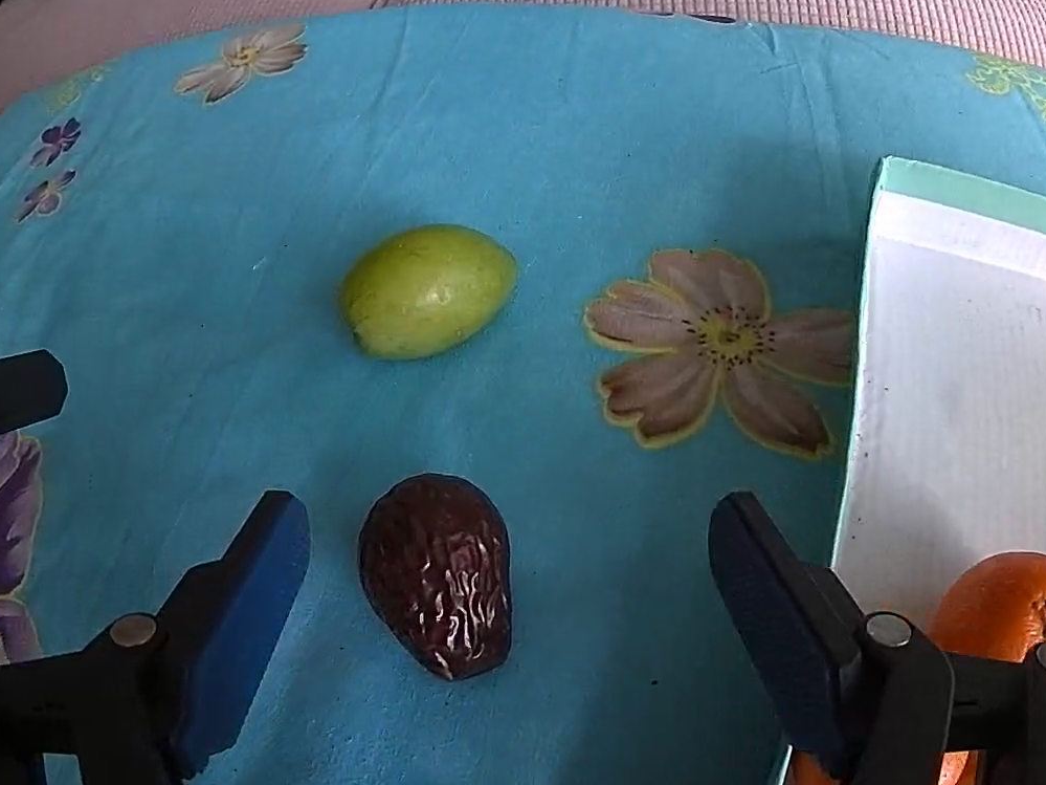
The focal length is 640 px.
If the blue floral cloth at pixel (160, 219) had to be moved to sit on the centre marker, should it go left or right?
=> right
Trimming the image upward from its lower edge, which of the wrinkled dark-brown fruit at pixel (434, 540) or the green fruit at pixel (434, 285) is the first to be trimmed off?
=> the wrinkled dark-brown fruit
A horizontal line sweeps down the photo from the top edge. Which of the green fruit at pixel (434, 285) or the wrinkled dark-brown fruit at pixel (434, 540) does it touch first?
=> the green fruit
